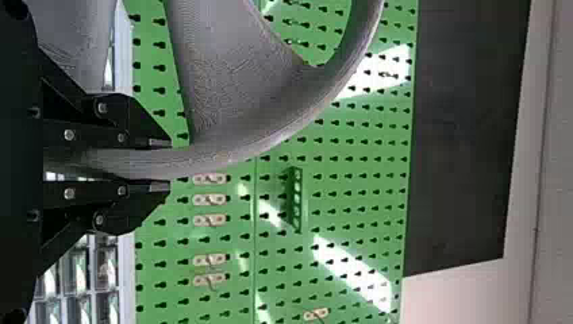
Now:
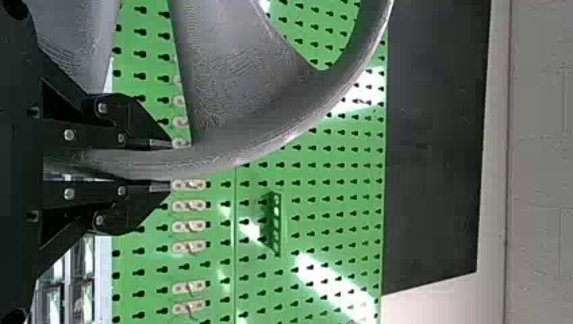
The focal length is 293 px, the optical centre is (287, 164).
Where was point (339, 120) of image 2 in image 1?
[364, 95]
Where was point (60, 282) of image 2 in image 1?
[85, 247]
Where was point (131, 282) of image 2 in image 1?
[153, 253]
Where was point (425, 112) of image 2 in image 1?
[455, 88]
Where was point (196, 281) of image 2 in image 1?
[216, 254]
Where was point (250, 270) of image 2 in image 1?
[270, 246]
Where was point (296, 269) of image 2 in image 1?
[316, 246]
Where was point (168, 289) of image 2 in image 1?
[189, 261]
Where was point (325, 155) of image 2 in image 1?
[348, 131]
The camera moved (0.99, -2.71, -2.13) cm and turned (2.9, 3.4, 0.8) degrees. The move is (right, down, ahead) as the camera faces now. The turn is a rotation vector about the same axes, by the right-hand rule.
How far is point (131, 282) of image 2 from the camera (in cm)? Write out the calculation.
Same point in image 1: (153, 253)
Lens distortion: small
With the camera's turn undone = (153, 253) rotated by (-2.9, -3.4, -0.8) degrees = (130, 275)
Disparity in y = 275 - 282 = -7 px, too small to triangulate
Estimated depth: about 65.3 cm
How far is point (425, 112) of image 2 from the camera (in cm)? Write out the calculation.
Same point in image 1: (455, 88)
Lens distortion: small
With the camera's turn undone = (455, 88) rotated by (-2.9, -3.4, -0.8) degrees = (430, 104)
Disparity in y = 104 - 112 = -8 px, too small to triangulate
Estimated depth: about 111.1 cm
